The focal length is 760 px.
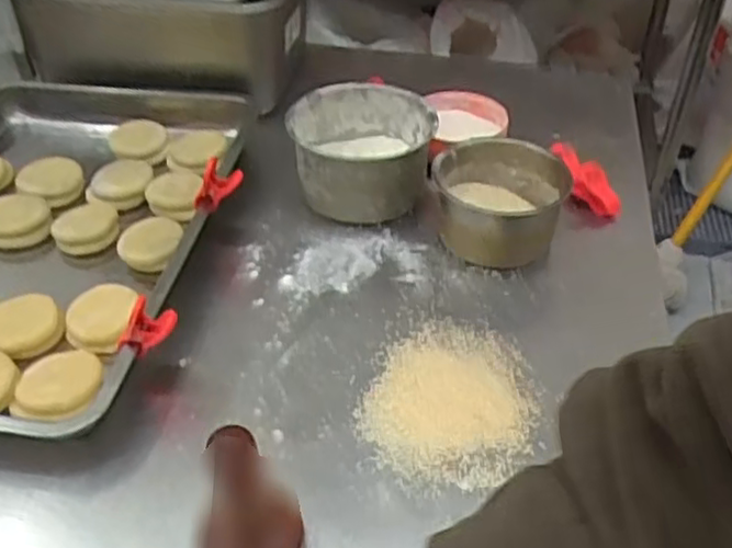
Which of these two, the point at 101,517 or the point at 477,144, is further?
the point at 477,144

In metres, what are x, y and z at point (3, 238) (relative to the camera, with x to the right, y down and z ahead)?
(-0.351, -0.035, 0.750)

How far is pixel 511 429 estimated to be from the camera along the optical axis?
1.915 ft

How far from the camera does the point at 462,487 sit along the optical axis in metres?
0.549

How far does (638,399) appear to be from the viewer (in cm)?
27.7

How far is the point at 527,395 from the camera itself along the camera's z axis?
0.614m

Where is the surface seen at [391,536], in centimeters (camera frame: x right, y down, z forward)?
(1.8, 18.1, 52.0)

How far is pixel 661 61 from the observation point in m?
2.508

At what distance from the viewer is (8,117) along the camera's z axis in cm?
90.9

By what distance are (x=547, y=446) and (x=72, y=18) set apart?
28.26 inches

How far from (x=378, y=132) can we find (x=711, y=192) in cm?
129.3

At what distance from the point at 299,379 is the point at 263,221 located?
0.222 metres

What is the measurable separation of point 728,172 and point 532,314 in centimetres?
138.9

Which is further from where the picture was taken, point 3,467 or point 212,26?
point 212,26

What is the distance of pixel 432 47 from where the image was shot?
6.854 feet

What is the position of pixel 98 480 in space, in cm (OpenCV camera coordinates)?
(-19.4, 15.0, 55.8)

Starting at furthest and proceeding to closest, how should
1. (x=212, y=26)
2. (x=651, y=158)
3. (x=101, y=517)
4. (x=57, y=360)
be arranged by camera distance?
(x=651, y=158)
(x=212, y=26)
(x=57, y=360)
(x=101, y=517)

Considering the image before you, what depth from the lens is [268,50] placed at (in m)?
0.873

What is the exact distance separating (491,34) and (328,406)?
1.533m

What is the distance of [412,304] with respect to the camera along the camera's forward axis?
0.693 meters

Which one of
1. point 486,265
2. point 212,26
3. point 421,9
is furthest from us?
point 421,9

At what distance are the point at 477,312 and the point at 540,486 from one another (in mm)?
403

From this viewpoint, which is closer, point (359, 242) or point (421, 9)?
point (359, 242)
